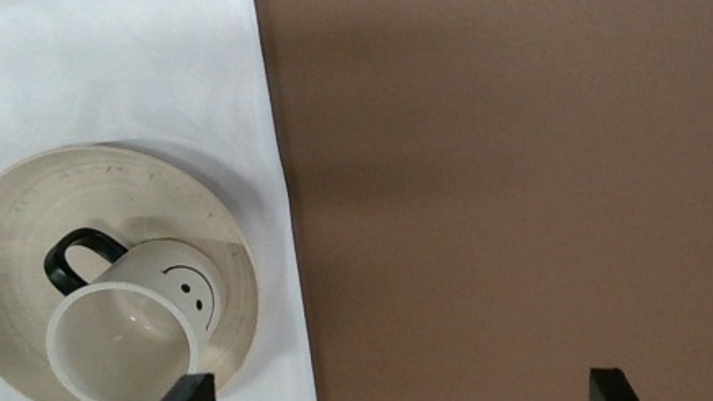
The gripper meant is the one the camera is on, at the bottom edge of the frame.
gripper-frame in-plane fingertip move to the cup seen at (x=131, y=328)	Left: 232 mm, down: 116 mm.
